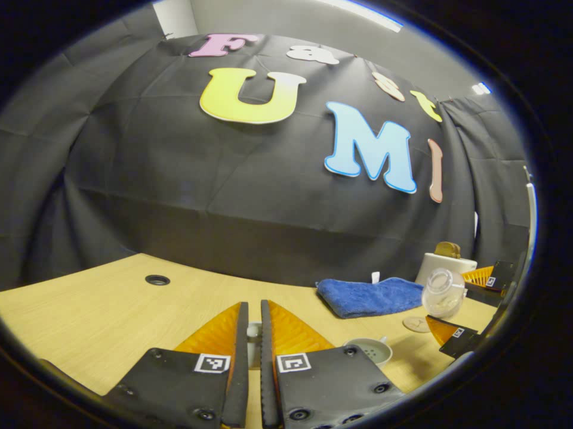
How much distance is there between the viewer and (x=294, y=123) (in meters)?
0.544

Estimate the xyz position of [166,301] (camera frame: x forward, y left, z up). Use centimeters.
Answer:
(25.0, 20.2, -17.6)

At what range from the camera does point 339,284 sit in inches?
18.85

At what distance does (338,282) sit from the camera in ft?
1.627

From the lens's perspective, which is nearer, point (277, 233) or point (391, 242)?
point (277, 233)

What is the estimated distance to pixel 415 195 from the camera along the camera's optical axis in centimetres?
59.5

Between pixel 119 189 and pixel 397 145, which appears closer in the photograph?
pixel 119 189

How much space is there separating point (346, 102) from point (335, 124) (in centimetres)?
16.4

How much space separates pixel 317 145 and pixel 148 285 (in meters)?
0.611

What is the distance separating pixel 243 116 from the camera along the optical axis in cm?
50.2

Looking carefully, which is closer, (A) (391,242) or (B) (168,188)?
(B) (168,188)

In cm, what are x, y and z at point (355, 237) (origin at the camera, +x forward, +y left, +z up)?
(55.6, -21.4, -7.7)

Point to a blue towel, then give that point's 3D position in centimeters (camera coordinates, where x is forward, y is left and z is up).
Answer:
[370, 297], at (41.5, -22.7, -23.4)

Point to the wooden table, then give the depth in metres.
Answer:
[109,310], 0.150 metres

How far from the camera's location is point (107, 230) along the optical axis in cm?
38.9

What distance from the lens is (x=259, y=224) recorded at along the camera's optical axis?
50.5 cm

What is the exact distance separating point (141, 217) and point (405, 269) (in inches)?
35.88

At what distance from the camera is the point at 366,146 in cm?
57.8

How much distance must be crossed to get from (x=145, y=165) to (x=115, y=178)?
11.4 centimetres
